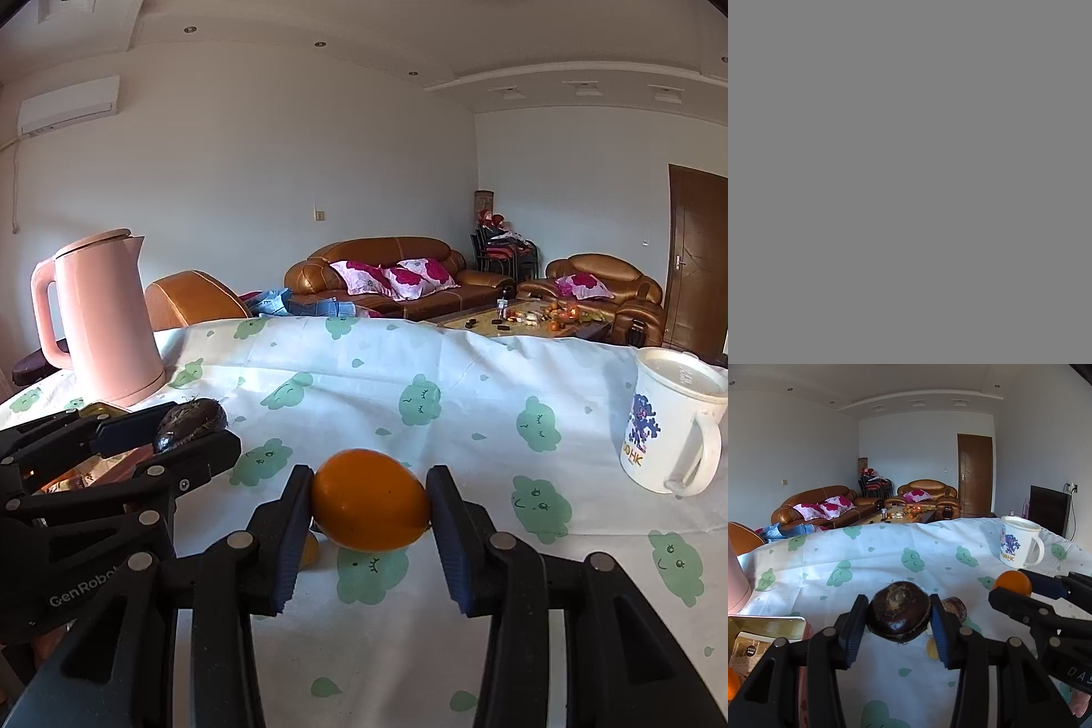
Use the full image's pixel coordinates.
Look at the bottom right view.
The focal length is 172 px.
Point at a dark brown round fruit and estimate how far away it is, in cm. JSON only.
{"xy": [898, 614], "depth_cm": 9.8}
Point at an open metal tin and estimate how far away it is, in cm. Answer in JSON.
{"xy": [762, 620], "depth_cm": 15.0}
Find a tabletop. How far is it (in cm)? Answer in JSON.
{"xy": [874, 560], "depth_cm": 34.4}
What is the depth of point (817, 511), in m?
2.16
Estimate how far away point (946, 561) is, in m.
0.35
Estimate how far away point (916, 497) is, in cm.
330.1
